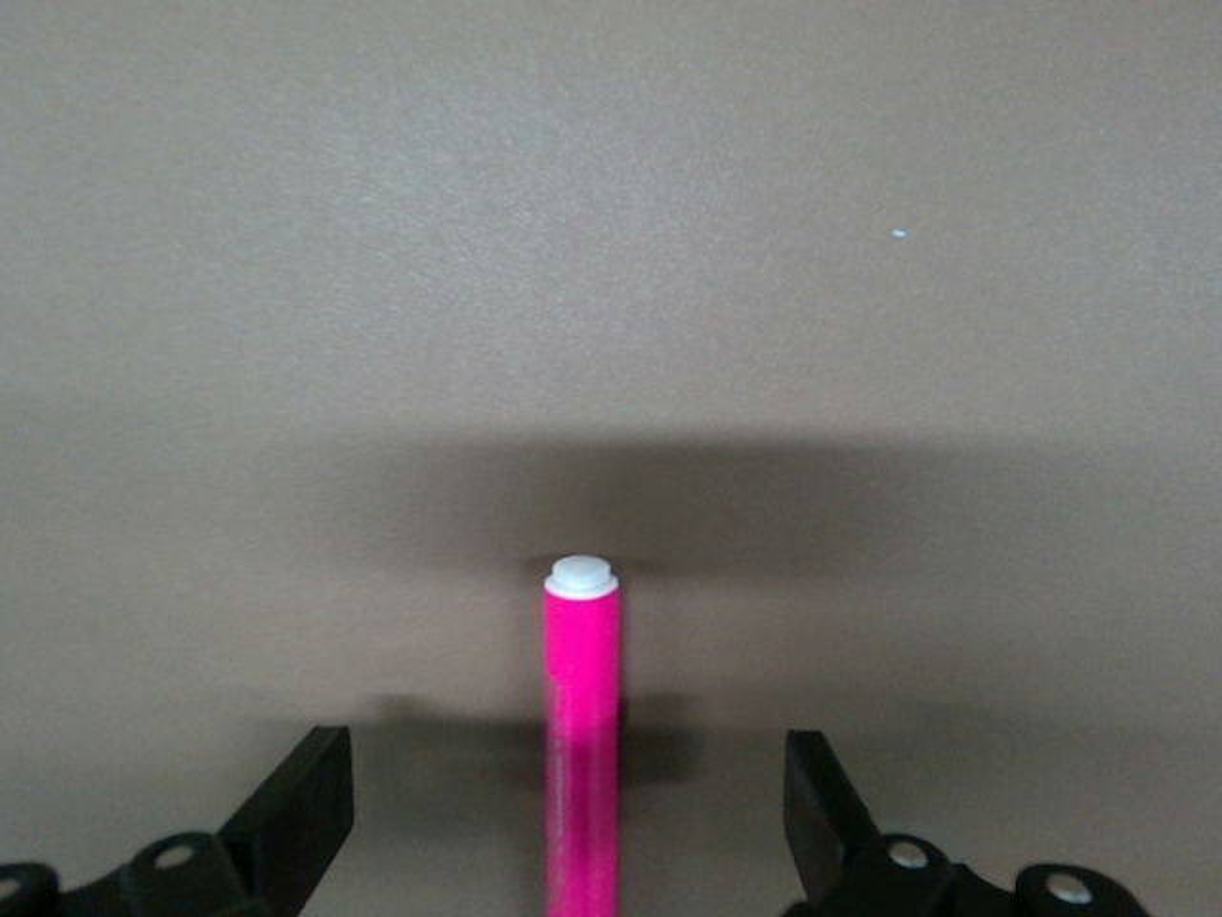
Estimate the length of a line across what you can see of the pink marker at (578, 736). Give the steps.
True span ≈ 1.5 cm
Edge pixels: (548, 736), (617, 736)
Apparent span = 617 - 548 = 69 px
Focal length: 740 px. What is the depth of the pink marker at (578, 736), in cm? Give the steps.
Distance from the camera = focal length * true span / apparent span = 740 * 1.5 / 69 = 16.1 cm
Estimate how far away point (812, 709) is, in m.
0.164
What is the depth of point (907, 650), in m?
0.162
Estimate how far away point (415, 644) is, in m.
0.162
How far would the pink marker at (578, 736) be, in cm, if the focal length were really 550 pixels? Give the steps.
Distance from the camera = focal length * true span / apparent span = 550 * 1.5 / 69 = 12.0 cm
